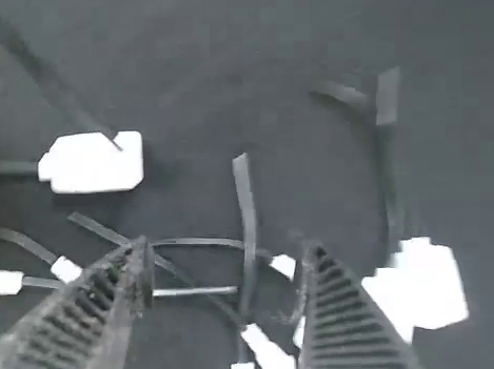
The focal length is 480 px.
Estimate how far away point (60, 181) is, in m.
0.274
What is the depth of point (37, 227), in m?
0.289
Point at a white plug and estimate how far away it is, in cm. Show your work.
Location: (83, 163)
Edges: (37, 165), (143, 160)
Apparent span = √((143 - 37)² + (165 - 160)²) = 106 px
Real span ≈ 6.5 cm
Depth = focal length × real span / apparent span = 480 × 6.5 / 106 = 29.4 cm
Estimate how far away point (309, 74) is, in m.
0.317
